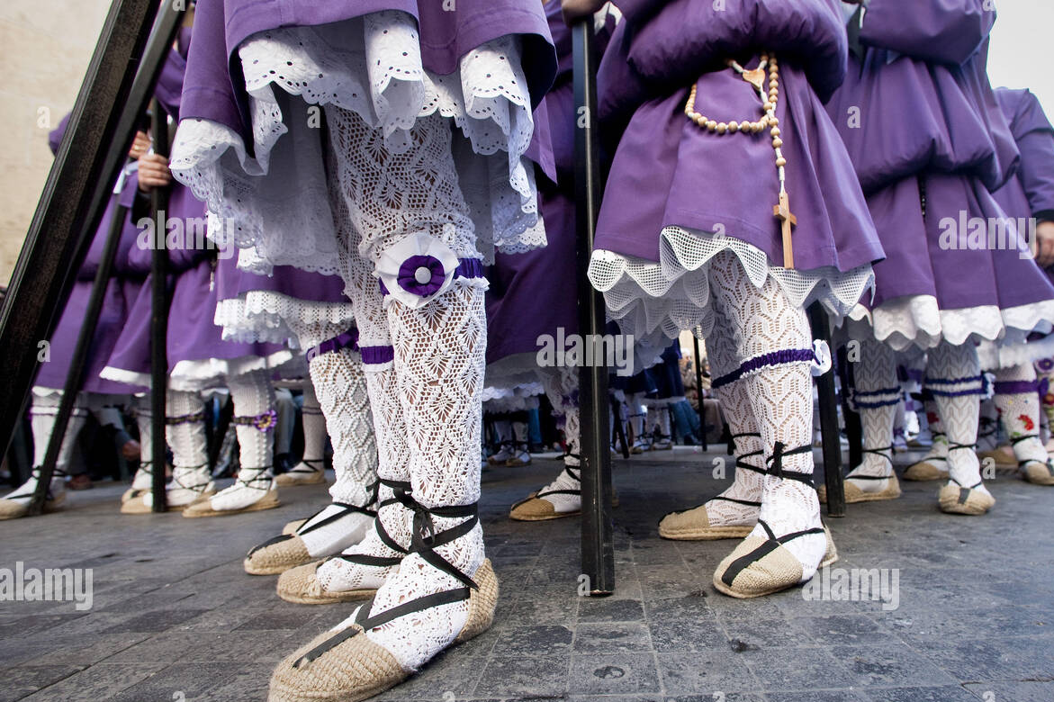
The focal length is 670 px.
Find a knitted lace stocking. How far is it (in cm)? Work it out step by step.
Location: (775, 400)
Edges: (730, 253), (810, 576)
Size in the image = √((810 - 730)² + (576 - 253)²) = 333 px
Physical size ≈ 49.7 cm
Distance = focal length × physical size / size in the image = 670 × 49.7 / 333 = 100.0 cm
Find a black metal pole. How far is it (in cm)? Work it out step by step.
Location: (157, 321)
Edges: (157, 103), (157, 511)
Size in the image = 511 - 103 = 408 px
Physical size ≈ 118.2 cm
Distance = focal length × physical size / size in the image = 670 × 118.2 / 408 = 194.1 cm
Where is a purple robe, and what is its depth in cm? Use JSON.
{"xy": [551, 270], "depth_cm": 147.3}
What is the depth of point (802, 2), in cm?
99.3
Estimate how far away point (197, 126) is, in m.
0.743
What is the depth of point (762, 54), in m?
1.055
